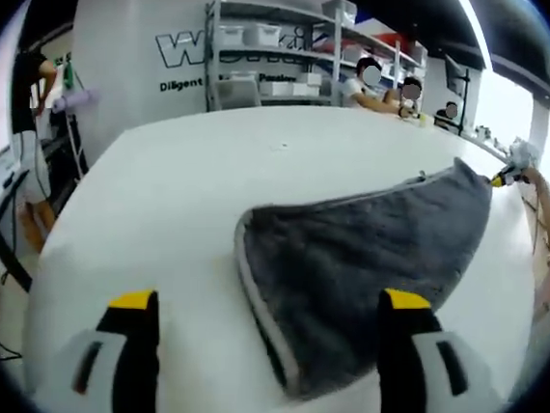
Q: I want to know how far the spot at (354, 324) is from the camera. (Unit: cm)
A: 12.2 cm
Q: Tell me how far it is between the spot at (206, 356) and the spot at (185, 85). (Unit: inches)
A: 102.1 in
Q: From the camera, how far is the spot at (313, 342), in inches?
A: 4.5 in
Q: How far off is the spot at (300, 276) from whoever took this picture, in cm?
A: 16.0 cm
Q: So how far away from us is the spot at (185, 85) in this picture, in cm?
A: 193.2 cm
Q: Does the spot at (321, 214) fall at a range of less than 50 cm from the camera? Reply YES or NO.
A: YES
